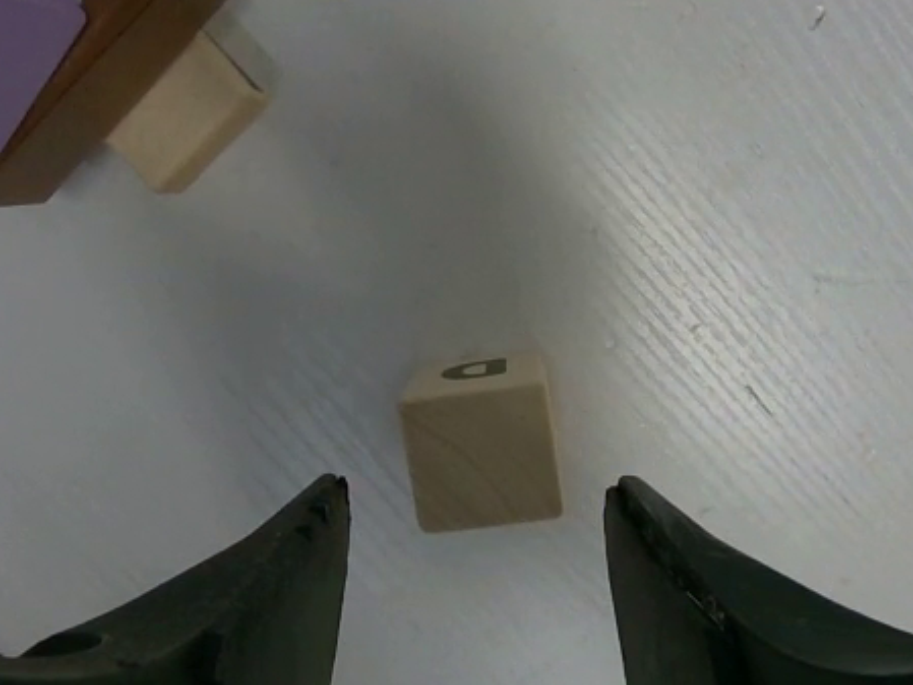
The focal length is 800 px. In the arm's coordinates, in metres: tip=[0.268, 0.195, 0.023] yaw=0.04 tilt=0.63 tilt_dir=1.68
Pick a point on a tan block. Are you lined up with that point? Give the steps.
Tan block: pixel (478, 415)
Going straight down, the gripper lands at: (478, 473)
Error right in the image: about -0.001 m
Error up in the image: about 0.012 m
Image right, in the arm's axes = (cos(yaw), sin(yaw)) = (cos(0.04), sin(0.04)) = (0.999, 0.040)
Image up, in the arm's axes = (-sin(yaw), cos(yaw)) = (-0.040, 0.999)
Move = error right * image right + error up * image up = -0.001 * (0.999, 0.040) + 0.012 * (-0.040, 0.999) = (-0.001, 0.012) m
Target = tip + move = (0.268, 0.195) + (-0.001, 0.012) = (0.267, 0.207) m
Length of the move = sqrt((-0.001)^2 + 0.012^2) = 0.012 m
Lined up (within 0.02 m)? 0.012 < 0.02, so yes
